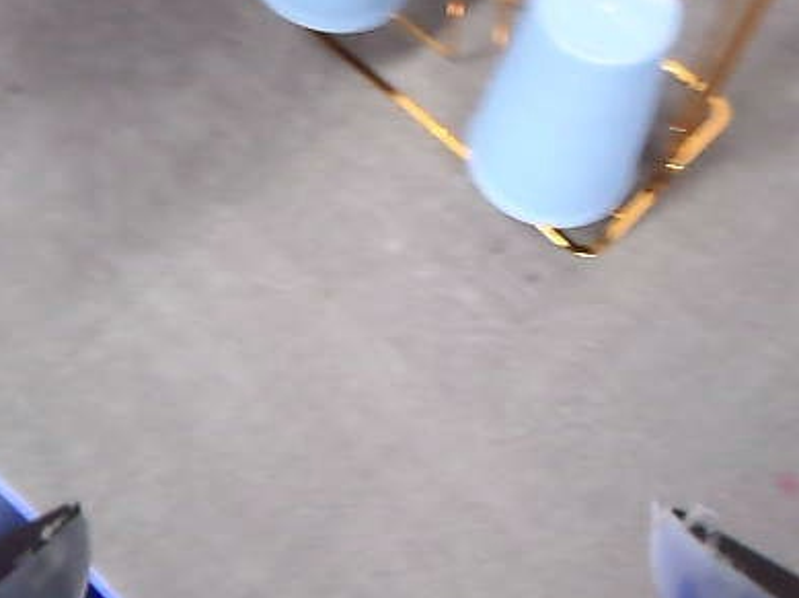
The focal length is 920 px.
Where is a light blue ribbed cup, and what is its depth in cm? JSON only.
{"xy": [567, 107], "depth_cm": 37.4}
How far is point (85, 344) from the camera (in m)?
0.46
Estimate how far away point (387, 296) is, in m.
0.48
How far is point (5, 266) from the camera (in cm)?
47.3
